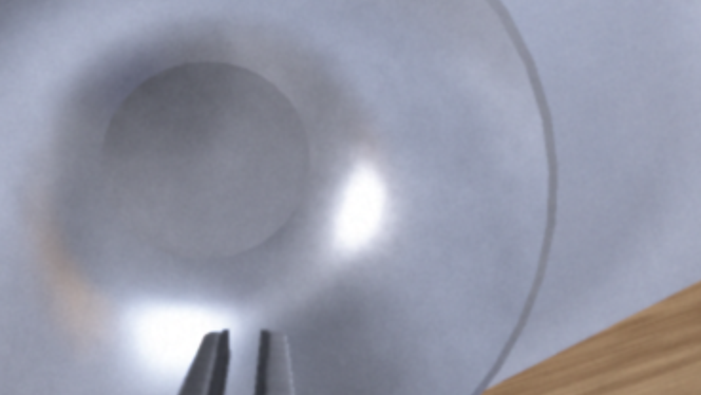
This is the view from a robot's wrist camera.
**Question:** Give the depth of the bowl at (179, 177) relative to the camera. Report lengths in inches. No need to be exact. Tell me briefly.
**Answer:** 9 in, roughly.

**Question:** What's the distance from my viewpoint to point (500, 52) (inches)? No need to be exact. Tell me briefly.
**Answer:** That's 7 in.

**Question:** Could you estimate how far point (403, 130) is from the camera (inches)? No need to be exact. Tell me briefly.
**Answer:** It's 9 in away.

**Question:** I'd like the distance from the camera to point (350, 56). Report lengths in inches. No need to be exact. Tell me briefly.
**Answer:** Roughly 9 in from the viewpoint.

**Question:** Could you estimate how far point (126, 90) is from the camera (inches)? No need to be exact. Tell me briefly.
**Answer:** That's 9 in.

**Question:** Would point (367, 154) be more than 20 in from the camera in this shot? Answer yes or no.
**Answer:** No.

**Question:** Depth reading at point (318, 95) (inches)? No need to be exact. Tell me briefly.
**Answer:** Roughly 9 in.

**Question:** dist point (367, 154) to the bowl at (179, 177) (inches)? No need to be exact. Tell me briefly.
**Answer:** Roughly 3 in in a straight line.

